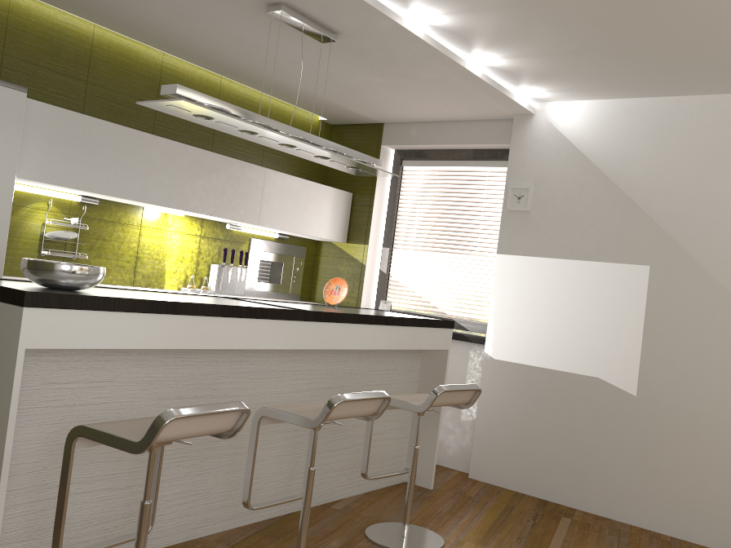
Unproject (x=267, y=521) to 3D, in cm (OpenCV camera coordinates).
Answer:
(-52, 130, 381)

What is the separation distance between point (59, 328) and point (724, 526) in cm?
382

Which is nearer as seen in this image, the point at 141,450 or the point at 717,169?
the point at 141,450

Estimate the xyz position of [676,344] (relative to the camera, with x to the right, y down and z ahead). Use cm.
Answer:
(194, 44, 446)

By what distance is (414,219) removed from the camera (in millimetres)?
6078

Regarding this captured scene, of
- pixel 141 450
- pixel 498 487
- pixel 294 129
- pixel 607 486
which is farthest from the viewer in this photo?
pixel 498 487

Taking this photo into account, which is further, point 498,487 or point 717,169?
point 498,487

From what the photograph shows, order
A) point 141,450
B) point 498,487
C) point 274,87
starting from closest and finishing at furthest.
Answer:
1. point 141,450
2. point 498,487
3. point 274,87

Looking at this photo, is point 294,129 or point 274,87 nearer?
point 294,129

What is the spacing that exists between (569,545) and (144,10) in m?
3.82

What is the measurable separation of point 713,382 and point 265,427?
106 inches

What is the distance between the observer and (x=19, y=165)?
154 inches

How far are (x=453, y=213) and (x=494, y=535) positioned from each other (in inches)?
106

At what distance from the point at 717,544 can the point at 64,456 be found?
12.2 ft

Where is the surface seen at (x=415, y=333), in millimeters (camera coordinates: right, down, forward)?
(311, 366, 4462)

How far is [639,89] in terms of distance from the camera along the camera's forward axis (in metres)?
4.56

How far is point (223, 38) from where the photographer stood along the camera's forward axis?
441 cm

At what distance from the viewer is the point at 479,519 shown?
427cm

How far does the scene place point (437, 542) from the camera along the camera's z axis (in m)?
3.76

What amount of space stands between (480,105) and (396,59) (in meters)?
1.01

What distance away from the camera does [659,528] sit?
4429mm

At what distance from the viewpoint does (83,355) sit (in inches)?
114

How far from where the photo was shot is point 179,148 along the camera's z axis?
187 inches
